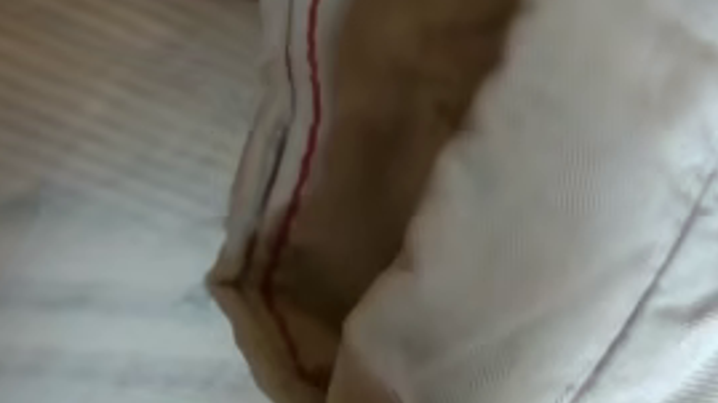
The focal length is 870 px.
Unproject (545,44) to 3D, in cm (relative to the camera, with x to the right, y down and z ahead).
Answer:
(2.8, -2.4, 13.0)

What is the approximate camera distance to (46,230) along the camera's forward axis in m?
0.14

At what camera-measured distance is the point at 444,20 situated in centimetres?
12.9

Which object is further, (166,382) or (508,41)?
(166,382)

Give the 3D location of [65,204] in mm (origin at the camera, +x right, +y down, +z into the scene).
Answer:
(-46, 0, 137)

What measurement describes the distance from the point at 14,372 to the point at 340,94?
0.07 meters

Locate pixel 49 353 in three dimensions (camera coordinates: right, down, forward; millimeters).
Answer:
(-52, 26, 149)

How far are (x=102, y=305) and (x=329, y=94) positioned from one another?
0.175 feet

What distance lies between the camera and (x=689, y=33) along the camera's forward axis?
0.14 metres

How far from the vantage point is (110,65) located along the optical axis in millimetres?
128

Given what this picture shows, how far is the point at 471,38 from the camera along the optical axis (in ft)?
0.43

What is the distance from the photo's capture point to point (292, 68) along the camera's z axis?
12.7cm

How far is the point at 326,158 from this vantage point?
0.13 metres

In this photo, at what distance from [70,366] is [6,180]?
0.118 feet

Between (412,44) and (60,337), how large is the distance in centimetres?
7.6

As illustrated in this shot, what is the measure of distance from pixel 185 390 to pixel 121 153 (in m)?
0.05

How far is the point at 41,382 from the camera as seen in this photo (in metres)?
0.15

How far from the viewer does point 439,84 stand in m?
0.13

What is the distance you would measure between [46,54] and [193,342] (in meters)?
0.06
